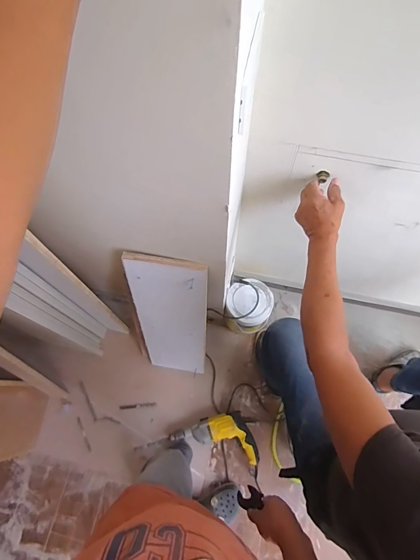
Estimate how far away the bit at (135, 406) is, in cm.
127.0
